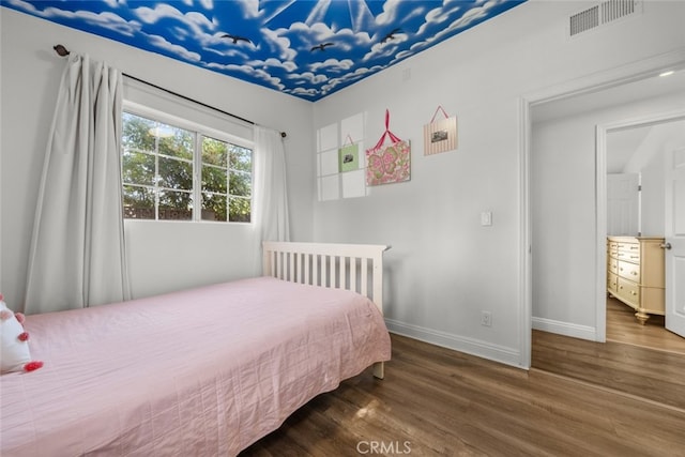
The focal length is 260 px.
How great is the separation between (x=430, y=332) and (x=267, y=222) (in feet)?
5.92

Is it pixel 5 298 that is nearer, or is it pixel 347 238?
pixel 5 298

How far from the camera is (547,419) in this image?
1317 millimetres

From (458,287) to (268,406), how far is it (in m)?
1.63

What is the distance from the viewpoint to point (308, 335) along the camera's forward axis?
1252 millimetres

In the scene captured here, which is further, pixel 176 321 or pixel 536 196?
pixel 536 196

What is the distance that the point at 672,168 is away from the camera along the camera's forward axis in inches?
96.0

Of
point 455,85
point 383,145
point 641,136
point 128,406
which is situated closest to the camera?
point 128,406

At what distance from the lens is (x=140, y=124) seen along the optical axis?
199cm

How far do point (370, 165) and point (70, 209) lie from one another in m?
2.24

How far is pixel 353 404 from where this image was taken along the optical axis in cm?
145

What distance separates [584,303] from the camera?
2346 mm

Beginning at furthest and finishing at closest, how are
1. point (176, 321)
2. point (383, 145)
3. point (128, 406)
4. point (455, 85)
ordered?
point (383, 145)
point (455, 85)
point (176, 321)
point (128, 406)

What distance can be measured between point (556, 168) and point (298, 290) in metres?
2.69

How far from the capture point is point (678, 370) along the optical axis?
1.75 meters

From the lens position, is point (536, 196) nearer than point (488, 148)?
No

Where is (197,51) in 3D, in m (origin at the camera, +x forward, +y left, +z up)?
(2.04, 1.13, 1.38)

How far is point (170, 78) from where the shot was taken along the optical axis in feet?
6.87

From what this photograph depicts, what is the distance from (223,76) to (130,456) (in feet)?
8.73

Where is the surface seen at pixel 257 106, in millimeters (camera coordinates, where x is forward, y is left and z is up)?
(2629, 855, 1225)

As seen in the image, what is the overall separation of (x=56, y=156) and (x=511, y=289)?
3.06 meters

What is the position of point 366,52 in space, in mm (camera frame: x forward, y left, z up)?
(2176, -200, 1459)

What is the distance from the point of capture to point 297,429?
1.27 metres
